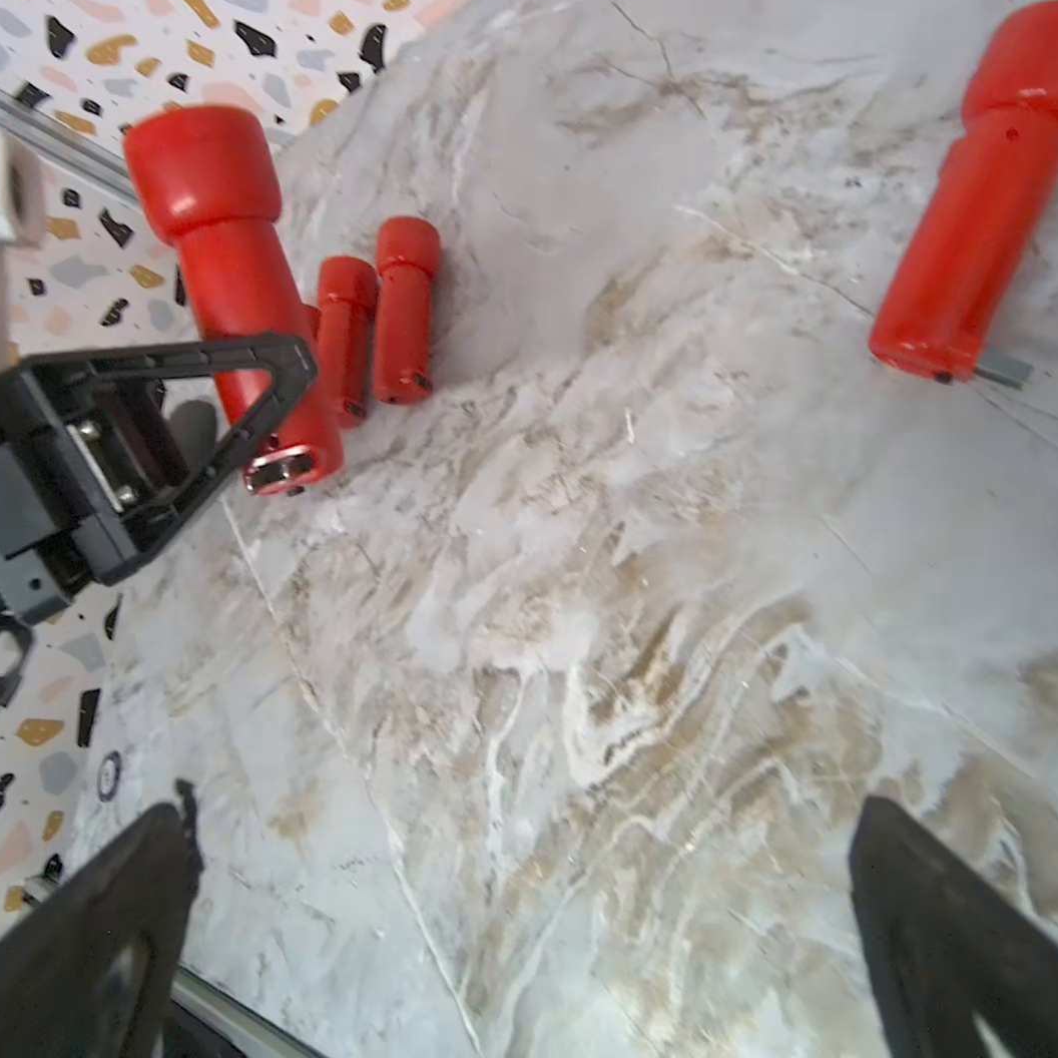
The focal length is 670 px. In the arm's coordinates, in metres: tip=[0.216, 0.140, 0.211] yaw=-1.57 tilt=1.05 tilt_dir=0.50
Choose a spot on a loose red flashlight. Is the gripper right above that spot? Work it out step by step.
Loose red flashlight: pixel (998, 190)
Going straight down, the gripper lands at: (893, 795)
Gap right in the image ≈ 0.078 m
Gap up in the image ≈ 0.181 m
Image right, in the arm's axes = (cos(yaw), sin(yaw)) = (cos(-1.57), sin(-1.57)) = (0.001, -1.000)
Image up, in the arm's axes = (-sin(yaw), cos(yaw)) = (1.000, 0.001)
Move = gap right * image right + gap up * image up = 0.078 * (0.001, -1.000) + 0.181 * (1.000, 0.001) = (0.181, -0.078) m
New position = tip + move = (0.216, 0.140) + (0.181, -0.078) = (0.397, 0.062) m
Length of the move = sqrt(0.181^2 + (-0.078)^2) = 0.197 m
Lined up (within 0.02 m)? 0.197 >= 0.02, so no
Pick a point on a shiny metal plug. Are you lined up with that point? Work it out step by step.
Shiny metal plug: pixel (281, 474)
Going straight down, the gripper lands at: (893, 795)
Gap right in the image ≈ -0.133 m
Gap up in the image ≈ 0.093 m
Image right, in the arm's axes = (cos(yaw), sin(yaw)) = (cos(-1.57), sin(-1.57)) = (0.001, -1.000)
Image up, in the arm's axes = (-sin(yaw), cos(yaw)) = (1.000, 0.001)
Move = gap right * image right + gap up * image up = -0.133 * (0.001, -1.000) + 0.093 * (1.000, 0.001) = (0.093, 0.133) m
New position = tip + move = (0.216, 0.140) + (0.093, 0.133) = (0.309, 0.273) m
Length of the move = sqrt(0.093^2 + 0.133^2) = 0.162 m
Lined up (within 0.02 m)? 0.162 >= 0.02, so no
